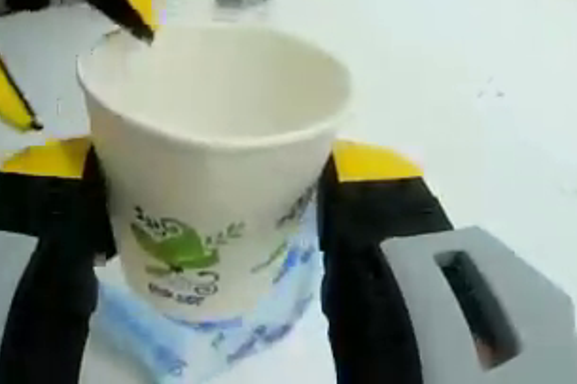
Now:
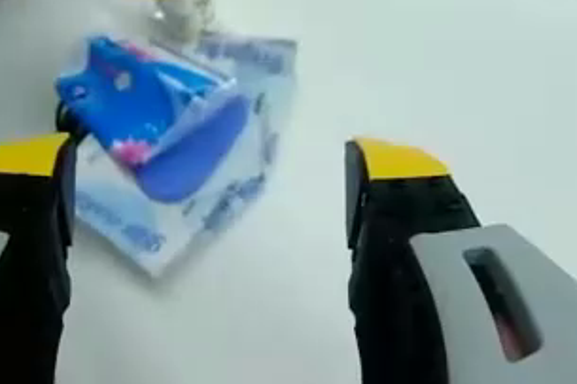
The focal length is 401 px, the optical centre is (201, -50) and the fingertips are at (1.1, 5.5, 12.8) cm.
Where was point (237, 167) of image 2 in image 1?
[269, 312]
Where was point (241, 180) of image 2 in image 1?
[270, 325]
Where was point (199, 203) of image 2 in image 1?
[227, 339]
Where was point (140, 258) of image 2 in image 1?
[163, 380]
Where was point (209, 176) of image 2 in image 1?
[242, 314]
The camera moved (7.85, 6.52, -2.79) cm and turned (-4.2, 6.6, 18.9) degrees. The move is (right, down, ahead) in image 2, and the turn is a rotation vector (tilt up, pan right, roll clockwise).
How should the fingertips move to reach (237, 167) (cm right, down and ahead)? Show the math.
In image 1: (269, 312)
Lens distortion: too large to triangulate
Depth: about 24.7 cm
Right of the camera: about 2.5 cm
Down from the camera: about 15.0 cm
From the fingertips = (right, down, depth) - fingertips = (2.5, 15.0, 24.7) - (1.1, 5.5, 12.8) = (1.4, 9.5, 11.9) cm
If I closed now, would that point be between the fingertips? no
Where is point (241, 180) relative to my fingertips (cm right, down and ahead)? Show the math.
In image 1: (270, 325)
Lens distortion: too large to triangulate
Depth: about 23.6 cm
Right of the camera: about 2.7 cm
Down from the camera: about 15.5 cm
From the fingertips = (right, down, depth) - fingertips = (2.7, 15.5, 23.6) - (1.1, 5.5, 12.8) = (1.6, 10.0, 10.8) cm
If I closed now, would that point be between the fingertips? no
